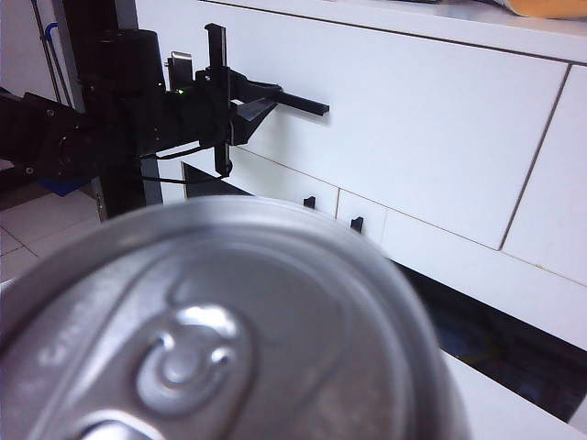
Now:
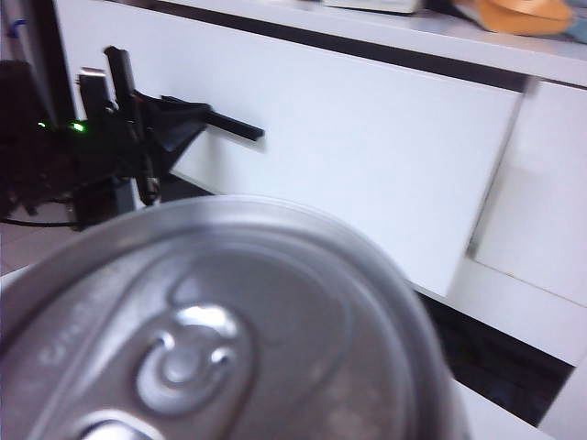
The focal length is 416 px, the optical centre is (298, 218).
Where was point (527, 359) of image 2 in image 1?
[557, 354]
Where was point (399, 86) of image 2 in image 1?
[425, 74]
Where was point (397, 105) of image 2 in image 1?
[423, 94]
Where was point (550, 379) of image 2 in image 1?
[580, 374]
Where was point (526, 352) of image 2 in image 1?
[557, 346]
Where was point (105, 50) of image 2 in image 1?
moved
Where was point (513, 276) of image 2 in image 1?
[543, 268]
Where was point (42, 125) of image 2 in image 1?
moved
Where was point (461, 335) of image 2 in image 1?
[489, 329]
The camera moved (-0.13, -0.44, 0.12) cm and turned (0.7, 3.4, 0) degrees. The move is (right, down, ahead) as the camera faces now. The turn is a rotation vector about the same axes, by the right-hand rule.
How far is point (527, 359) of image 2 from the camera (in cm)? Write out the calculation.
In image 1: (557, 354)
Lens distortion: small
With the camera's turn undone = (557, 354) rotated by (-0.7, -3.4, 0) degrees = (525, 355)
Disparity in y = 355 - 359 = -4 px, too small to triangulate
Depth ~ 45.6 cm
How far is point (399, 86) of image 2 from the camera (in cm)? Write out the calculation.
In image 1: (425, 74)
Lens distortion: small
With the camera's turn undone = (425, 74) rotated by (-0.7, -3.4, 0) degrees = (398, 82)
Disparity in y = 82 - 86 = -4 px, too small to triangulate
Depth ~ 41.9 cm
